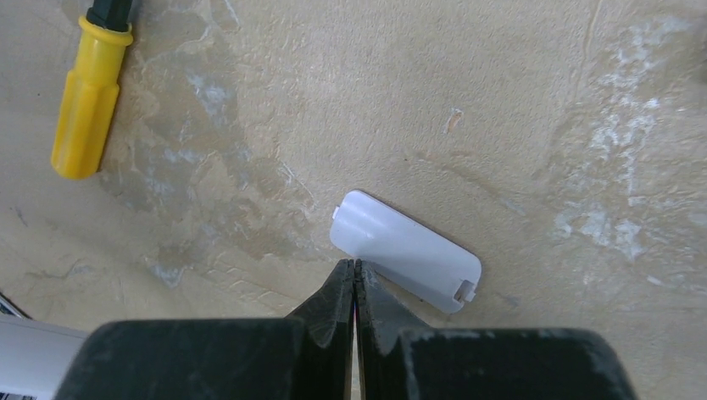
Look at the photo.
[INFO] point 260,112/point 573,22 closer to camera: Point 573,22
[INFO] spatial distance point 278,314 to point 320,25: 5 inches
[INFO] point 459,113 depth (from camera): 5 inches
